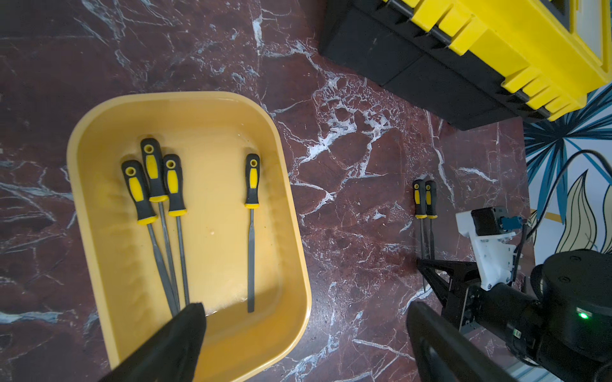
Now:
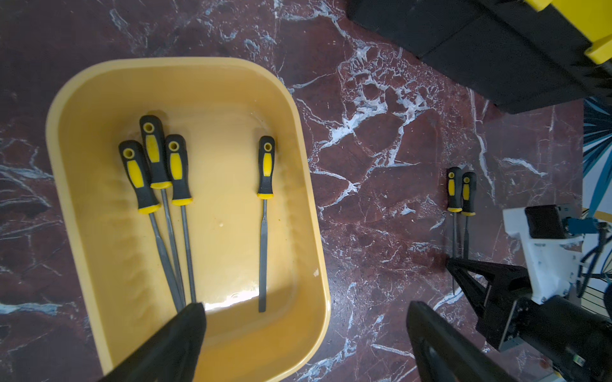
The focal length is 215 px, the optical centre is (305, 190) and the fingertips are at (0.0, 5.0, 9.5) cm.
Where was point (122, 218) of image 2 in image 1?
[122, 228]
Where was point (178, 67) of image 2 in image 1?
[178, 100]
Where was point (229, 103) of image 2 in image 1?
[219, 126]
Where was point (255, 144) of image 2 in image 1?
[242, 160]
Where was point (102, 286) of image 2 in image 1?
[109, 286]
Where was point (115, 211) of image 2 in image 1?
[117, 223]
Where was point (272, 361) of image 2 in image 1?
[258, 356]
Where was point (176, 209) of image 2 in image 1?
[172, 219]
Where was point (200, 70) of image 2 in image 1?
[196, 101]
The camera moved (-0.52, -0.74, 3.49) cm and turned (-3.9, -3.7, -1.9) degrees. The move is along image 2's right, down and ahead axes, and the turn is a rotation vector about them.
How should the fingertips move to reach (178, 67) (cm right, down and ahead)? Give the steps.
Same point in image 1: (178, 100)
Lens distortion: small
With the camera's turn undone = (178, 100) rotated by (3.9, 3.7, 1.9) degrees = (196, 82)
Shift in x = 196 - 178 = 18 px
Pixels from centre = 196 - 305 = -109 px
Depth = (focal length × move right - pixels from centre × move ahead) / shift = (215 × (-0.52) - (-109) × 3.49) / 18 = (-111.8 - (-380.41)) / 18 = 268.61 / 18 = 14.9 cm
Right of the camera ≈ -8.8 cm
Down from the camera ≈ -8.0 cm
From the fingertips = (right, down, depth) - fingertips = (-8.8, -8.0, 14.9) - (0.0, 5.0, 9.5) = (-8.8, -13.0, 5.4) cm
Would closing now pinch that exact spot? no
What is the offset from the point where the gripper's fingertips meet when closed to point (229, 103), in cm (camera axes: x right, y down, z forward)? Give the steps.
Same point in image 1: (219, 126)
Lens distortion: small
With the camera's turn undone = (219, 126) rotated by (3.9, 3.7, 1.9) degrees = (235, 109)
Shift in x = 235 - 229 = 6 px, too small to triangulate
Depth ≈ 21.4 cm
Right of the camera ≈ -7.6 cm
Down from the camera ≈ -8.1 cm
From the fingertips = (right, down, depth) - fingertips = (-7.6, -8.1, 21.4) - (0.0, 5.0, 9.5) = (-7.6, -13.1, 11.9) cm
Would closing now pinch that exact spot? no
